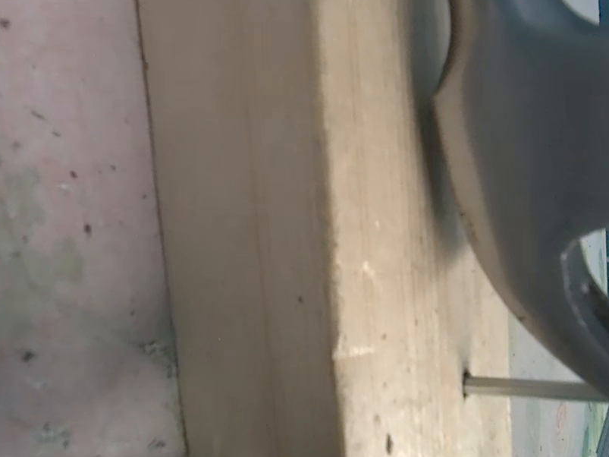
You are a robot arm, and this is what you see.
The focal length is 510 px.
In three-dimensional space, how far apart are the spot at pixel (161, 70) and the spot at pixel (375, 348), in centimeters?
It comes to 5.8 cm.
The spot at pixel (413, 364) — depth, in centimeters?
Around 9.0 cm.
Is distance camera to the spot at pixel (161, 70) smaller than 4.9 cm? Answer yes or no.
No
